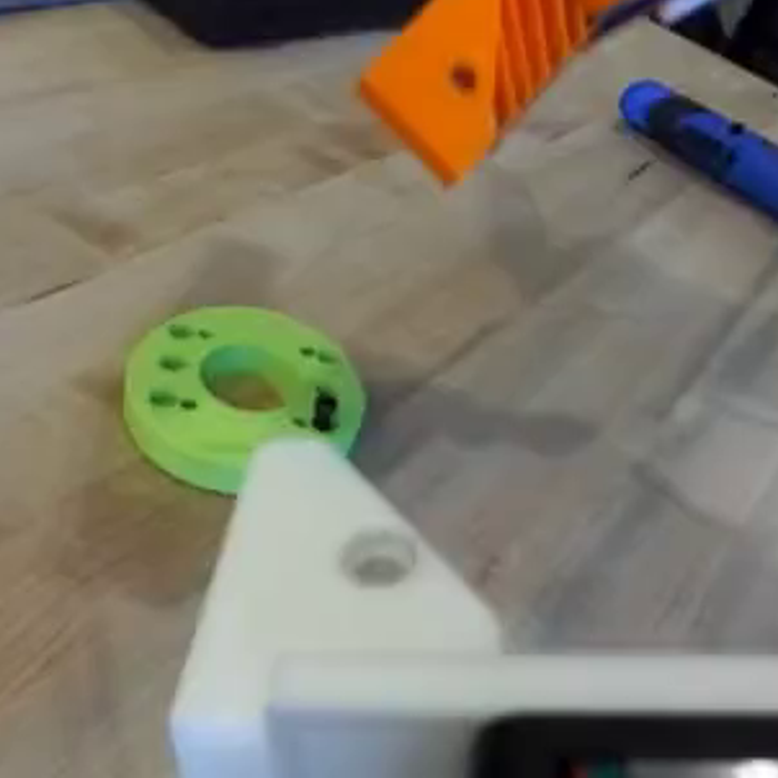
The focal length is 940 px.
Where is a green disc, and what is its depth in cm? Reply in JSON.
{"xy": [243, 379], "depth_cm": 38.2}
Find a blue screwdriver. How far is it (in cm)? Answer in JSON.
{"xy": [748, 163], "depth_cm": 67.2}
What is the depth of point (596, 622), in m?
0.348
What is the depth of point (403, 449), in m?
0.385
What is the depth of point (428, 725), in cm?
9.2
